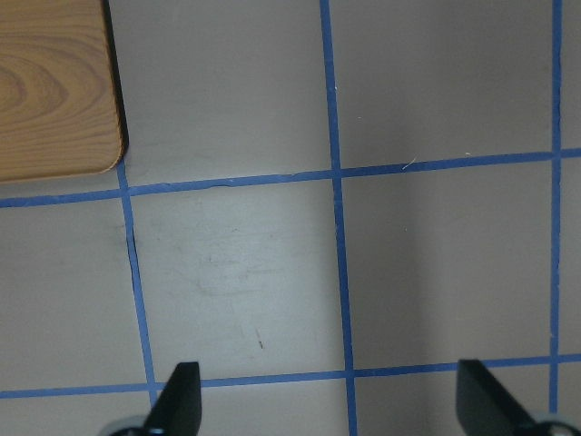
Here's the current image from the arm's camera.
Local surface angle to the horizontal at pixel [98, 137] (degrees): 2
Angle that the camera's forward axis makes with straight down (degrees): 9
